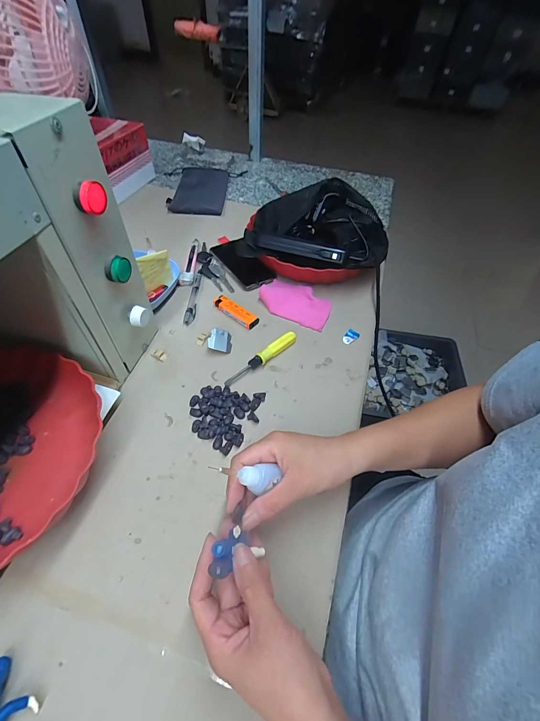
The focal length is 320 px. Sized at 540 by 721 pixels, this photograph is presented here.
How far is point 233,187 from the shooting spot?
0.816 metres

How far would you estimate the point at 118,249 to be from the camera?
35.5 cm

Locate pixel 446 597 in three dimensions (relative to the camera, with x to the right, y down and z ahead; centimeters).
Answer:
(12.3, 16.6, 22.7)

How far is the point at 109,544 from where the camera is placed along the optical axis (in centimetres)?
31.6

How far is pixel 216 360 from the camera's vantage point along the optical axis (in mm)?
462

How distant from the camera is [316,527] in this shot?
32.8 cm

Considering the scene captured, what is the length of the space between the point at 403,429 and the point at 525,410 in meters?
0.105

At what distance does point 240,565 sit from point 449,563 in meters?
0.156

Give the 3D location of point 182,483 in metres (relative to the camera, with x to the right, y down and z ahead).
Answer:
(-0.097, 0.135, 0.355)

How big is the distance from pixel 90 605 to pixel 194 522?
0.108m

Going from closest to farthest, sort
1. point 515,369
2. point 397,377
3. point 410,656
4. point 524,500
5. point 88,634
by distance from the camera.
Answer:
point 524,500 → point 410,656 → point 88,634 → point 515,369 → point 397,377

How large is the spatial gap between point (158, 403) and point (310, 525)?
0.765 feet

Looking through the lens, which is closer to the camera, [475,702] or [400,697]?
[475,702]

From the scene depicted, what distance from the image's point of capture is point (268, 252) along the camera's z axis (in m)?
0.544

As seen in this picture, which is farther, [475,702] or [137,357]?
[137,357]

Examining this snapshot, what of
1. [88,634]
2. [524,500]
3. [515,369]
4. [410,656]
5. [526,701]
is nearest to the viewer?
[526,701]

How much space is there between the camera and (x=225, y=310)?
1.706 feet

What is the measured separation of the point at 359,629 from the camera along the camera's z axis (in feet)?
0.985

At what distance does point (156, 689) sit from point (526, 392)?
0.395 m

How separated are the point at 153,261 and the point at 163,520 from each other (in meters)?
0.371

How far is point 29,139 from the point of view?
0.237 meters

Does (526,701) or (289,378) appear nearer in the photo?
(526,701)

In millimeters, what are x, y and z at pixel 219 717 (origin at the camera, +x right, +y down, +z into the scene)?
(-39, 274, 248)
